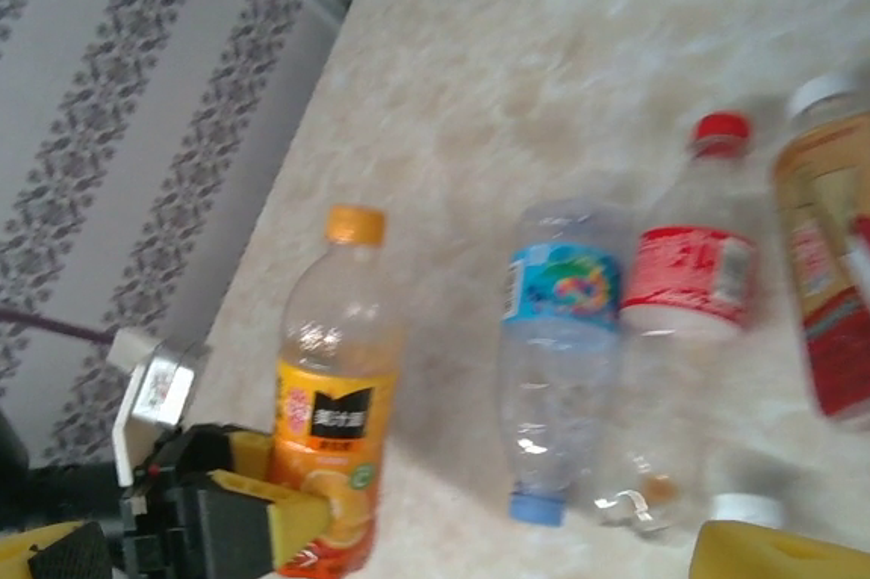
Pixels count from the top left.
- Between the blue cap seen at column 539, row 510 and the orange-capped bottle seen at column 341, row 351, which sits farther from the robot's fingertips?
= blue cap
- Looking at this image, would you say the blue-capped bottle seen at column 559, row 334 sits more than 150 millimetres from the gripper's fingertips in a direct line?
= yes
